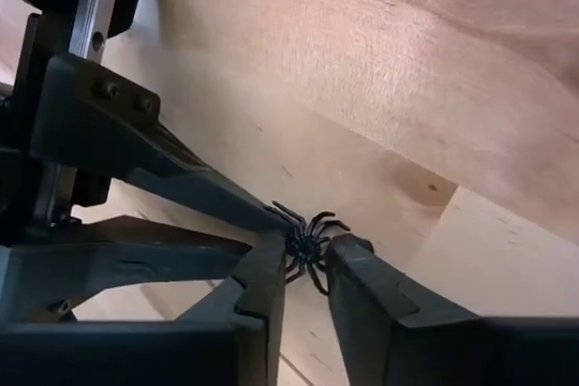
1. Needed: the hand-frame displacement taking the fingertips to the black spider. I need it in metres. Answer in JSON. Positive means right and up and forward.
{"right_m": -0.002, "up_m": 0.003, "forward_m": 0.001}
